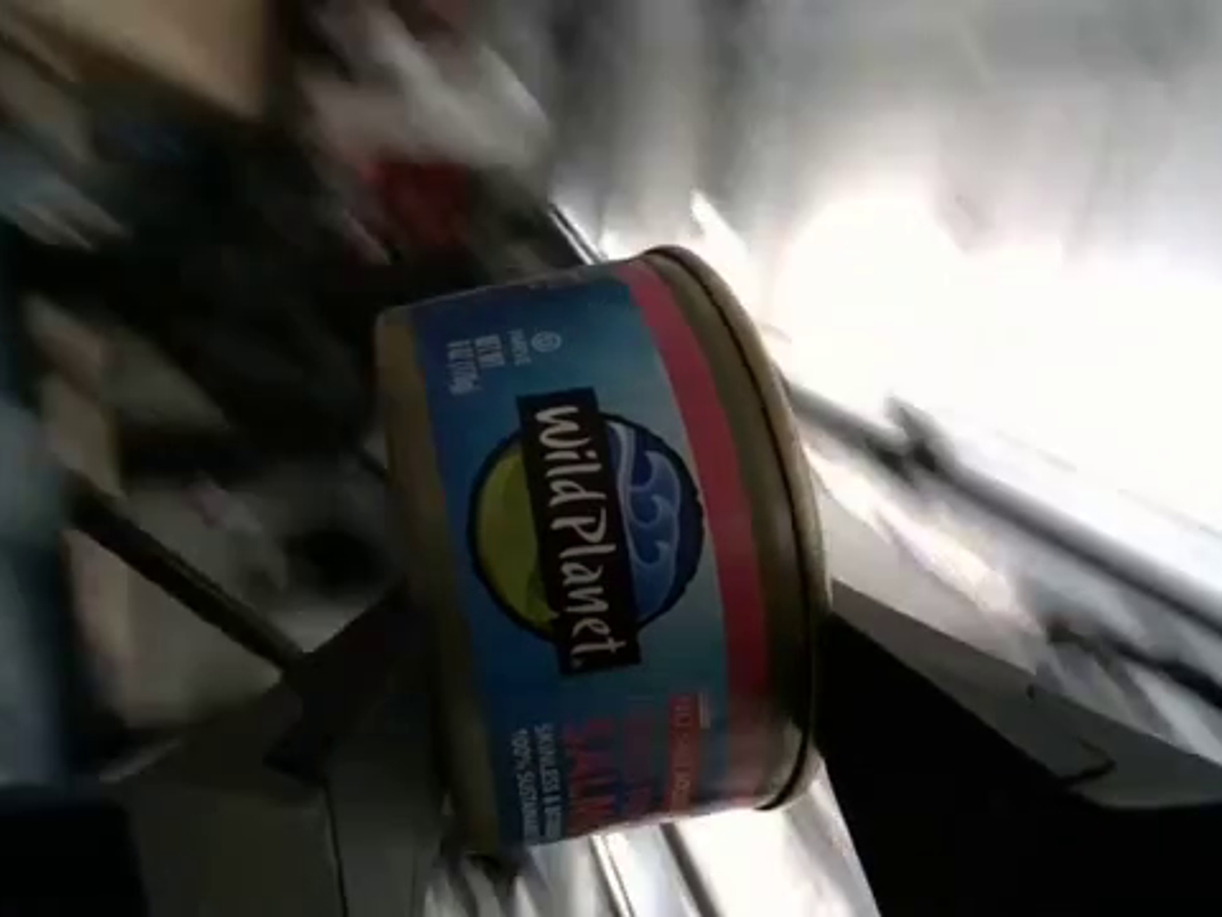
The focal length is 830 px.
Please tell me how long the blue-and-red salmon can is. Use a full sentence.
The object referred to as the blue-and-red salmon can is roughly 2.6 inches long.
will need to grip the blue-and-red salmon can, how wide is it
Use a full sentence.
The blue-and-red salmon can is approximately 1.7 inches in width.
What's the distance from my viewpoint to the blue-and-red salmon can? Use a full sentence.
From the lens, the blue-and-red salmon can is about 3.5 inches away.
